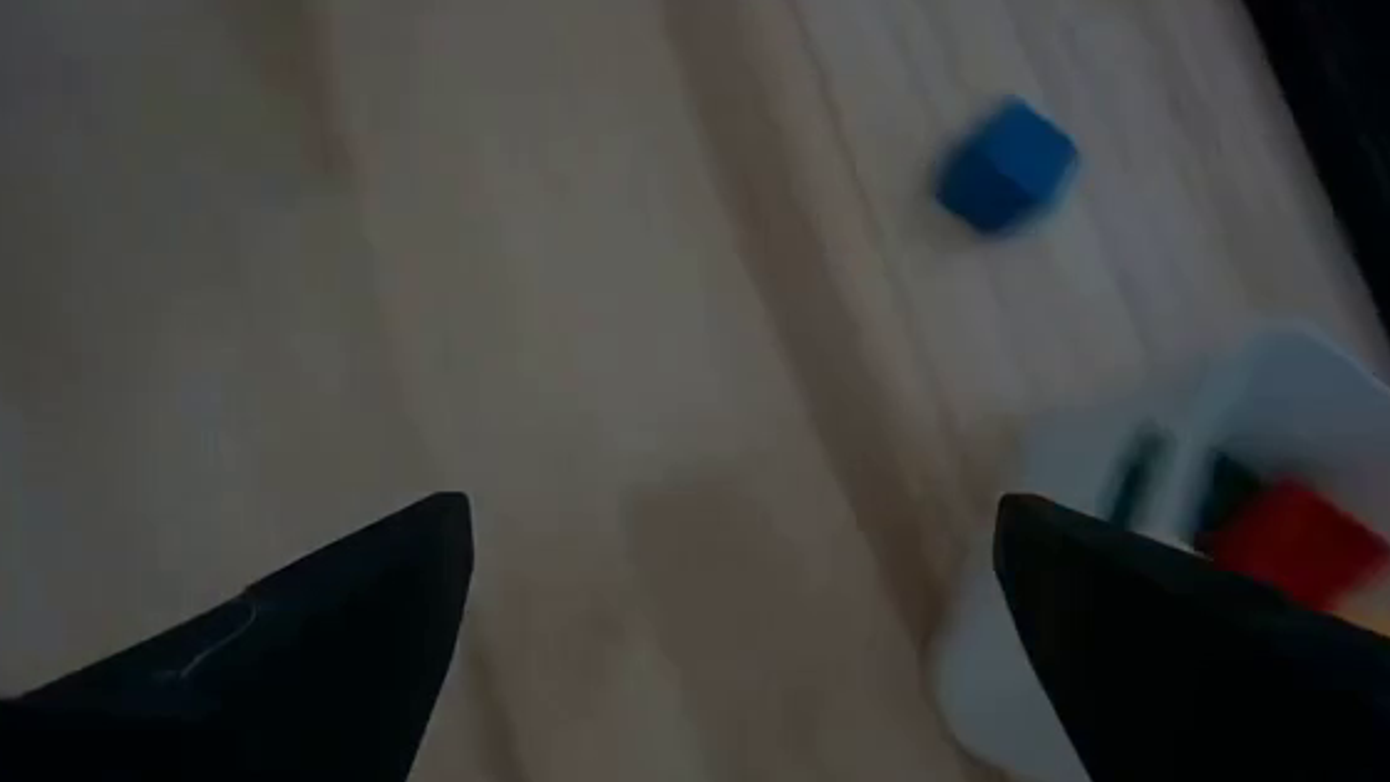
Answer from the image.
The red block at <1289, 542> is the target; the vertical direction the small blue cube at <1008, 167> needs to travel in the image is down.
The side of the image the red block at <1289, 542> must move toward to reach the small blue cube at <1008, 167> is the left.
